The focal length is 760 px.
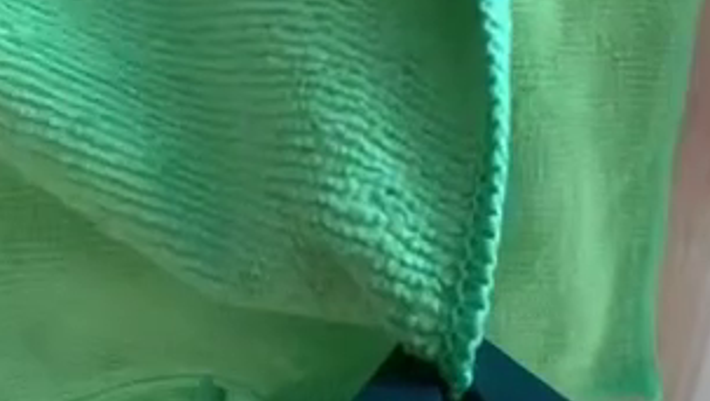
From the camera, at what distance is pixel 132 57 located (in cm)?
12.5

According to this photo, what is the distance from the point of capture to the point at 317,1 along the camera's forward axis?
0.384ft

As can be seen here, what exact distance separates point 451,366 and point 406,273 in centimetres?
1.4

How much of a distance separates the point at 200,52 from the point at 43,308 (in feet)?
0.20

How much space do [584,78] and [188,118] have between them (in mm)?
95

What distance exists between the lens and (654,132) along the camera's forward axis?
7.08 inches

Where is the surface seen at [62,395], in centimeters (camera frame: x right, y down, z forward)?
(-5.8, 3.9, 15.0)

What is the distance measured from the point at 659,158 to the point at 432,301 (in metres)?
0.11

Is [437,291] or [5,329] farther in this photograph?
[5,329]

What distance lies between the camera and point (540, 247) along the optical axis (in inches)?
6.88

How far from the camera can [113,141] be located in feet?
0.40

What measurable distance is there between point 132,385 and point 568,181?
0.345 feet

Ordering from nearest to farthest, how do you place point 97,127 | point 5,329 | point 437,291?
1. point 437,291
2. point 97,127
3. point 5,329

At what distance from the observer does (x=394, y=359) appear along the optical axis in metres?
0.09

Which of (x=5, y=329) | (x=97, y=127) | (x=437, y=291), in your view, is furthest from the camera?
(x=5, y=329)

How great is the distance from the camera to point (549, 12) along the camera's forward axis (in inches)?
6.57

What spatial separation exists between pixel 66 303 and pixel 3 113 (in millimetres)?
41

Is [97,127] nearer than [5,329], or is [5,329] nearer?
[97,127]

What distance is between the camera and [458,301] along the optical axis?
0.10 m

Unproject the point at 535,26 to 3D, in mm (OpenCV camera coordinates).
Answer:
(39, -38, 166)

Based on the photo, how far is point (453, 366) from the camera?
89 millimetres

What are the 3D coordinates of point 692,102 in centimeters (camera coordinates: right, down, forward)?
(8.3, -2.4, 18.4)
